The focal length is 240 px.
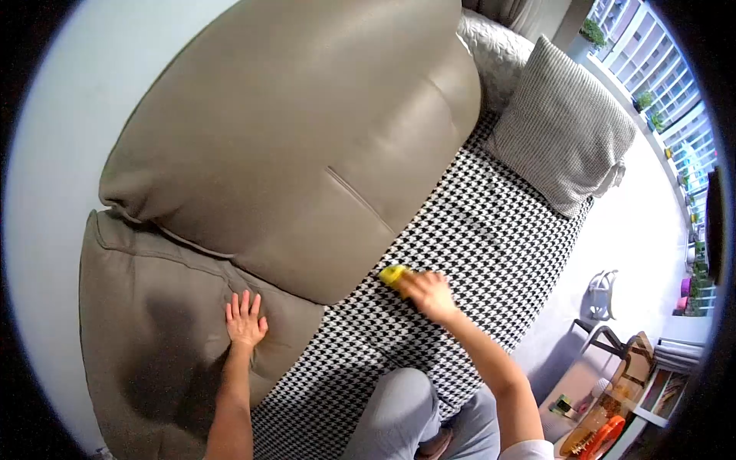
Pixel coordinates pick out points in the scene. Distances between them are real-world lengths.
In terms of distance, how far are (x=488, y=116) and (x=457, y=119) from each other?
232 millimetres

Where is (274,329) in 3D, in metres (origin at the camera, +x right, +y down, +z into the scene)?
(-0.215, 0.251, 0.508)

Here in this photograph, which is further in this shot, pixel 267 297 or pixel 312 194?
pixel 267 297

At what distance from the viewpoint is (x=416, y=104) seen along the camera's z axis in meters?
0.421

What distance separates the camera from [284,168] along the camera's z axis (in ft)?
1.276

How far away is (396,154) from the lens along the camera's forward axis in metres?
0.434

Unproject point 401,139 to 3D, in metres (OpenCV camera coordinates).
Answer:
(0.073, -0.167, 0.429)

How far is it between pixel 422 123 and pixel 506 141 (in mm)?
277

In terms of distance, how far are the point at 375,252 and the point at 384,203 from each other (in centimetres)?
12.6

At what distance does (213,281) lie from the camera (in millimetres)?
390

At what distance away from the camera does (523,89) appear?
419 mm

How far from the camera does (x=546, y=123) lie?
1.331 ft

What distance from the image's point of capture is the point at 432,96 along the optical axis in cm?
43.1

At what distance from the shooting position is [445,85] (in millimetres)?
443

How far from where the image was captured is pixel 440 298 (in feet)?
1.578

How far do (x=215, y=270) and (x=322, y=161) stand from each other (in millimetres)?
294

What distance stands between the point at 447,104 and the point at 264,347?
2.398 ft

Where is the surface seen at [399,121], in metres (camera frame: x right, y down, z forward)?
(0.070, -0.200, 0.417)

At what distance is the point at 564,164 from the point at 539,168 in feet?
0.252
